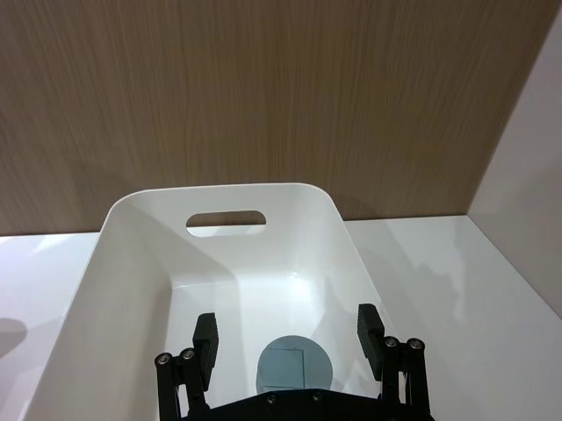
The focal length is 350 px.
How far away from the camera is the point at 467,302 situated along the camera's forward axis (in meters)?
0.36

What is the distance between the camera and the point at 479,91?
1.227ft

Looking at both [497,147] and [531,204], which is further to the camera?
[497,147]

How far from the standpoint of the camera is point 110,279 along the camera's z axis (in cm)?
26.5

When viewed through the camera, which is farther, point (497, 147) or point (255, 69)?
point (497, 147)

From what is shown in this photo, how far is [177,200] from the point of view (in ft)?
1.05

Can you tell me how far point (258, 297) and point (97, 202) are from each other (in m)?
0.23

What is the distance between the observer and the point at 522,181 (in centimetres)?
39.1

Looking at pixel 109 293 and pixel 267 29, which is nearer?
pixel 109 293

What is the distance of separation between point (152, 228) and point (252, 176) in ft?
0.45

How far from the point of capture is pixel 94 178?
39.8cm

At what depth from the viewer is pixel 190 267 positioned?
362 mm

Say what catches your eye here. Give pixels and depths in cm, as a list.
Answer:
- white box (133, 264): 30.9 cm

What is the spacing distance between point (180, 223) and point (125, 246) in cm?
5.5

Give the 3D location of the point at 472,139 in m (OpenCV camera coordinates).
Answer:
(0.231, -0.086, 0.410)

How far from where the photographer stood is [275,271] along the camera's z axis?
1.231 ft

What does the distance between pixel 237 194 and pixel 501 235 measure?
13.07 inches

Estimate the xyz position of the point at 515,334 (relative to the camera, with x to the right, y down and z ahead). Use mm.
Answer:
(229, 120, 331)
